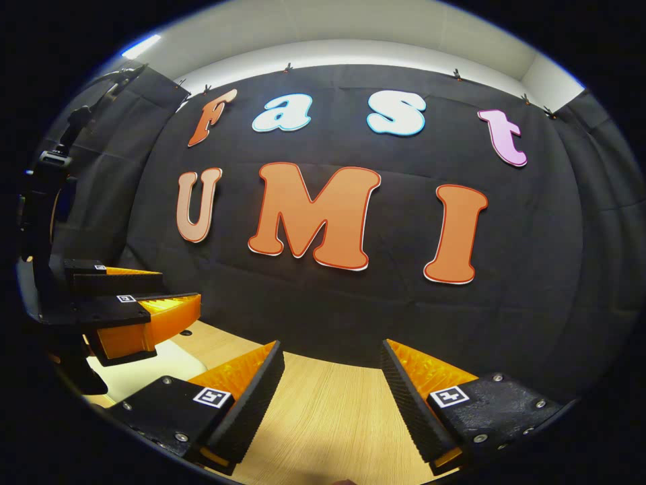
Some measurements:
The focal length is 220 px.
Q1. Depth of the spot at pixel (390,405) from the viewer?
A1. 0.402m.

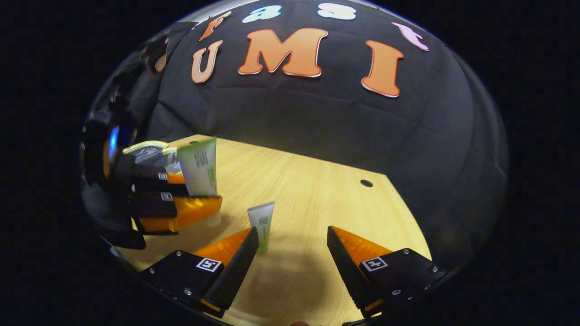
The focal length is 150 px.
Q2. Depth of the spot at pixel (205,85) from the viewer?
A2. 0.577m.

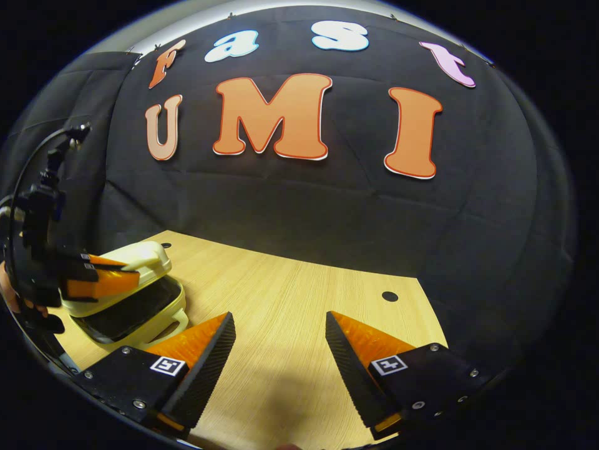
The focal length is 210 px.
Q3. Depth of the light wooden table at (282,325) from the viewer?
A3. 0.402m.

